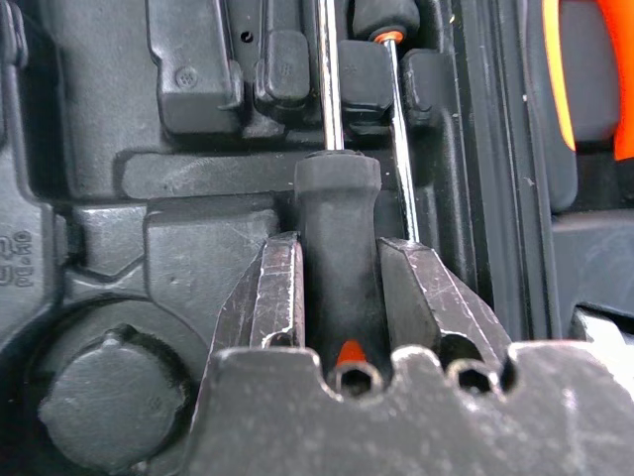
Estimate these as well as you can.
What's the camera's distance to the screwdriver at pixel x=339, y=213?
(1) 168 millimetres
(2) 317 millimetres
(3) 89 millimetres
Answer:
3
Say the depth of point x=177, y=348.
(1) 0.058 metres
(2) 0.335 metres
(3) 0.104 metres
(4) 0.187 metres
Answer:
3
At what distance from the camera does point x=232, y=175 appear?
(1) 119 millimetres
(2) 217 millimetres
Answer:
1
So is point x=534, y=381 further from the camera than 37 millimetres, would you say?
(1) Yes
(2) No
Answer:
1
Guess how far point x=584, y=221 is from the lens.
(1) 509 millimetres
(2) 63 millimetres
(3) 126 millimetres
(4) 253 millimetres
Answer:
3
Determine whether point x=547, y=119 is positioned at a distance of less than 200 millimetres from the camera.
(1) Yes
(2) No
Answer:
1
